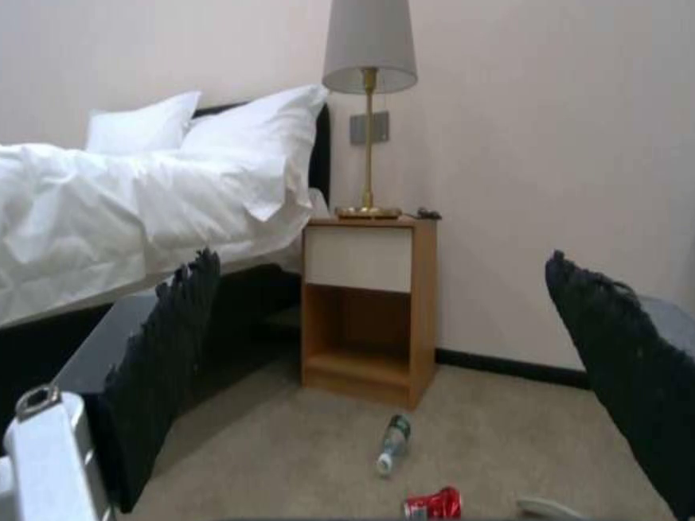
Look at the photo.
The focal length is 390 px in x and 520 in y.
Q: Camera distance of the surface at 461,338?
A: 1.48 metres.
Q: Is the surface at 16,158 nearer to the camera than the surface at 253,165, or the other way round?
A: The surface at 16,158.
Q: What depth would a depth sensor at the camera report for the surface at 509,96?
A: 1.38 metres.
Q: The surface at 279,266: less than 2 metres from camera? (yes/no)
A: Yes.
